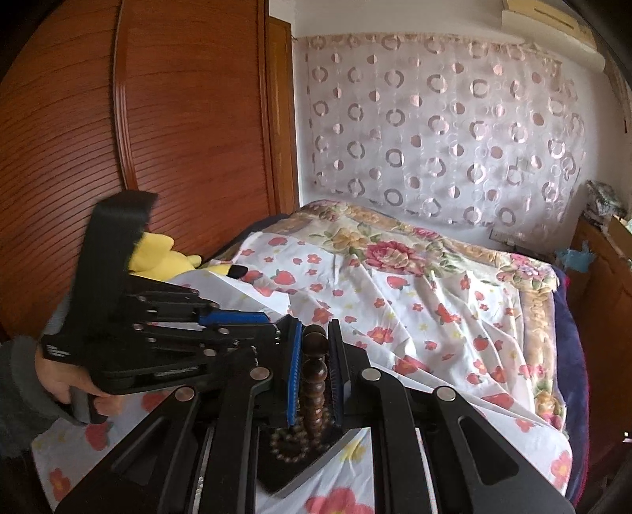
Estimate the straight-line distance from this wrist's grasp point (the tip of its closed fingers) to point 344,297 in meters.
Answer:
0.63

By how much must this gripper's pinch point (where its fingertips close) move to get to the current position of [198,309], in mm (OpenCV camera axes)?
(-97, -1, 53)

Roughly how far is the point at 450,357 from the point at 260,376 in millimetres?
561

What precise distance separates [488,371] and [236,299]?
59.1 centimetres

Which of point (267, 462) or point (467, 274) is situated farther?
point (467, 274)

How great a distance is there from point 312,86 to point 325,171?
789 millimetres

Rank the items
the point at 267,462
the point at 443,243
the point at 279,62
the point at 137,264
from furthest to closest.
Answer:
the point at 279,62, the point at 443,243, the point at 137,264, the point at 267,462

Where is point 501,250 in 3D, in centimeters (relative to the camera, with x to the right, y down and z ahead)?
(144.8, -12.5, 147.6)

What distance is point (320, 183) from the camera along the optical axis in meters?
2.12

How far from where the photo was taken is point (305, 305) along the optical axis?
61.9cm

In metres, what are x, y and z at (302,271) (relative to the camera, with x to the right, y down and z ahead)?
(-0.045, 0.017, 0.859)

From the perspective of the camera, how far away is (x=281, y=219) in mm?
1220

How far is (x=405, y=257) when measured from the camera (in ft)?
3.08

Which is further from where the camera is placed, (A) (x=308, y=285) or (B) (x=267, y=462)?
(A) (x=308, y=285)

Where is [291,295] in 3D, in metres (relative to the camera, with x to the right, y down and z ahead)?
(-0.065, 0.079, 0.659)

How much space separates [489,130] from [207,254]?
1874mm

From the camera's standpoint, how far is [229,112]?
840 millimetres

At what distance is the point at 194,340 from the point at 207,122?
0.95 meters

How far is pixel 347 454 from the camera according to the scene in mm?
168

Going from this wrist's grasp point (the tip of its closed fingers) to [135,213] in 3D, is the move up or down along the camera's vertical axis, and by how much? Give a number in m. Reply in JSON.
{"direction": "up", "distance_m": 0.060}

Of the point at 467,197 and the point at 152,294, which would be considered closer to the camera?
the point at 152,294

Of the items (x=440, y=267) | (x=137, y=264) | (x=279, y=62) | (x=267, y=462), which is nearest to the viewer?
(x=267, y=462)

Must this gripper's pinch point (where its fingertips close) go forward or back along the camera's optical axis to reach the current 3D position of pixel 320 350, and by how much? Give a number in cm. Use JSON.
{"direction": "back", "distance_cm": 1.8}

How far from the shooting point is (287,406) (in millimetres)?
67

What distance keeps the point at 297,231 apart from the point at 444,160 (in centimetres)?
123.3

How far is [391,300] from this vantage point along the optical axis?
28.19 inches

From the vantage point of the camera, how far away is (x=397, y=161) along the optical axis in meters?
1.65
